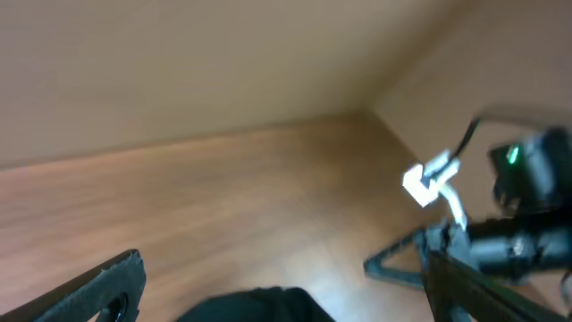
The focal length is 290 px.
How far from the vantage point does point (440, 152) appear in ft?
2.686

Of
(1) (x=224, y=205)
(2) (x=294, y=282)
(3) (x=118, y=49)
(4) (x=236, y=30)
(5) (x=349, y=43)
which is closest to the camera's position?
(3) (x=118, y=49)

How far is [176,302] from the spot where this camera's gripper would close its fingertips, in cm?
35.5

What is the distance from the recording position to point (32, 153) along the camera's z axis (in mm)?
410

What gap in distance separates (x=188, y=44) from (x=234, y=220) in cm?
28.2

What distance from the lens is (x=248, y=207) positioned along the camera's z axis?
52.0 centimetres

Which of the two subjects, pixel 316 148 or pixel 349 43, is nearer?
pixel 349 43

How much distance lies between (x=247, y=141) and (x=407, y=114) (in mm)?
515

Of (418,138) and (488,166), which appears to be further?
(418,138)

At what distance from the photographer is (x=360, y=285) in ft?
1.661

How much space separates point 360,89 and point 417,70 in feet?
0.597

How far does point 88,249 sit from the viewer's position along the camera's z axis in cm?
38.0

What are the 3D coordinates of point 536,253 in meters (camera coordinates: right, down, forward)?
(0.221, 0.081, 0.254)

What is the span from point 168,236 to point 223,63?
280 millimetres

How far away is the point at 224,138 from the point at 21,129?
0.316 m

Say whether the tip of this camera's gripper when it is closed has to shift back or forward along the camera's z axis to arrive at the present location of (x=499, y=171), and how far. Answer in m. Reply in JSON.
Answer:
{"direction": "forward", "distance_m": 0.193}

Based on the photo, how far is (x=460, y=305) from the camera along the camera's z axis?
0.078 metres

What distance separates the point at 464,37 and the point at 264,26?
55.4 centimetres

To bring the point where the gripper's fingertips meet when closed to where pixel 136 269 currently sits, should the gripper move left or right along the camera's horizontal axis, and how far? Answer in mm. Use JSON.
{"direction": "left", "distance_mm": 46}

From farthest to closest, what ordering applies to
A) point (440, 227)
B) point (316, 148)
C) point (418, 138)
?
point (418, 138), point (316, 148), point (440, 227)

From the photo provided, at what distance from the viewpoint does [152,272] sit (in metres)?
0.393

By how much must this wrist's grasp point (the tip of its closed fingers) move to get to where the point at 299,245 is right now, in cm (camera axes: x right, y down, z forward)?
(2.4, 11.4, 41.5)

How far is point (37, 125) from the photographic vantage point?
379 millimetres

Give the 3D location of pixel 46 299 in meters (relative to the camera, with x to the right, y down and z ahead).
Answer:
(-0.052, 0.030, 0.062)

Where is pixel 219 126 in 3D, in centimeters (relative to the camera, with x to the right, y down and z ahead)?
(-13.7, -7.1, 59.3)

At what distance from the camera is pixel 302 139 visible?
699 mm
